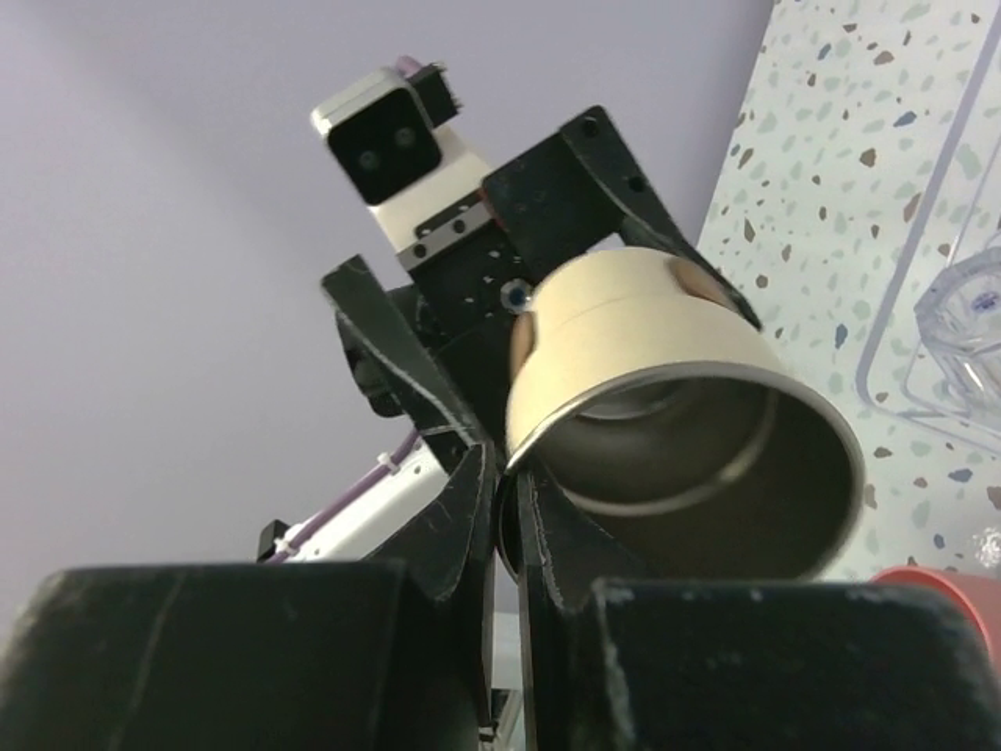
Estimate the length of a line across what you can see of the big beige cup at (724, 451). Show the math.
Actual span ≈ 9.2 cm
Endpoints: (526, 314), (846, 536)
Apparent span = sqrt((846 - 526)^2 + (536 - 314)^2) = 389 px
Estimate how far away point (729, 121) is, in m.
0.746
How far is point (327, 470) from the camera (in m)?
0.754
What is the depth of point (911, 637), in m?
0.031
